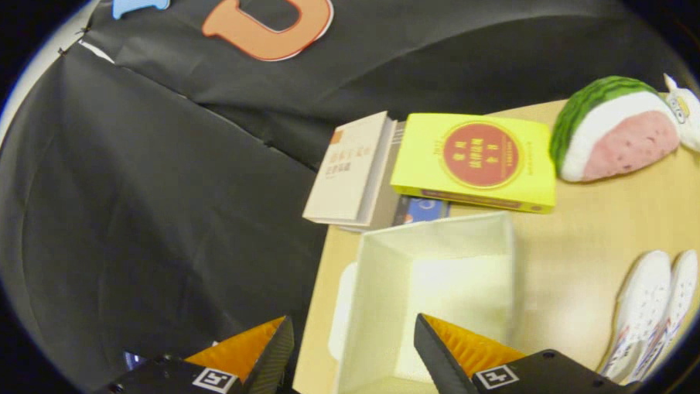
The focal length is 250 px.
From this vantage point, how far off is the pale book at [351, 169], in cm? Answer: About 47.9 centimeters.
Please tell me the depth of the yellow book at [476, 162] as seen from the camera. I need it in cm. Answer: Roughly 35.0 centimeters.
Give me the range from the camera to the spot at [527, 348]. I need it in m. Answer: I'd estimate 0.215 meters.
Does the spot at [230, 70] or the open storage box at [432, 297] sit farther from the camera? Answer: The spot at [230, 70], by depth.
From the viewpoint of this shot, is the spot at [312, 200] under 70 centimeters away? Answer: Yes
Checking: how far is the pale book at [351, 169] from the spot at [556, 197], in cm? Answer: It comes to 38.2 centimeters.
